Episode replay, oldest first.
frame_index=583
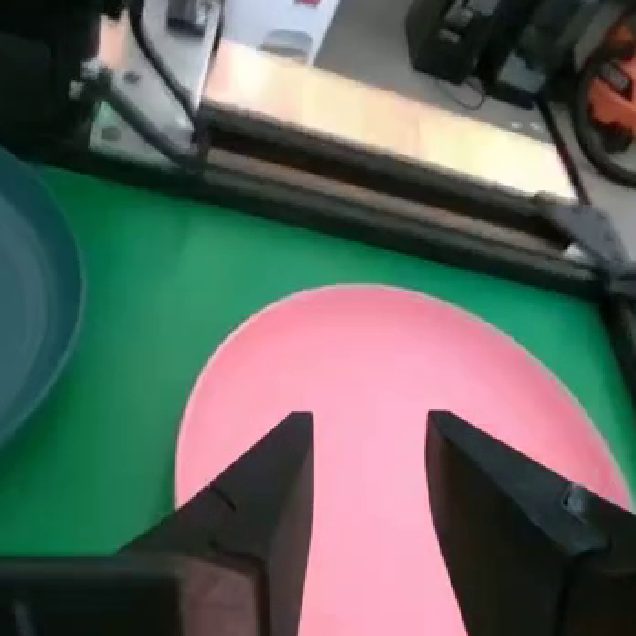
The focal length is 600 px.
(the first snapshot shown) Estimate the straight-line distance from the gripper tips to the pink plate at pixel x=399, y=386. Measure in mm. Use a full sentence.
The gap between the jaw tips and the pink plate at pixel x=399, y=386 is about 183mm.
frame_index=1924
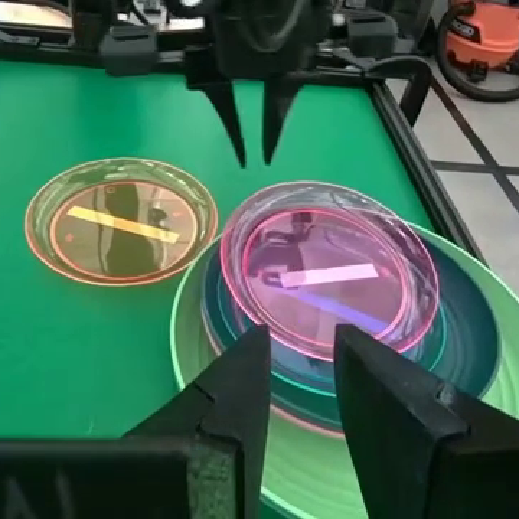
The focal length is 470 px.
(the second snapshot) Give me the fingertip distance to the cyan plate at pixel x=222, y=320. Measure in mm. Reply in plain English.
Distance from the fingertips to the cyan plate at pixel x=222, y=320: 182mm.
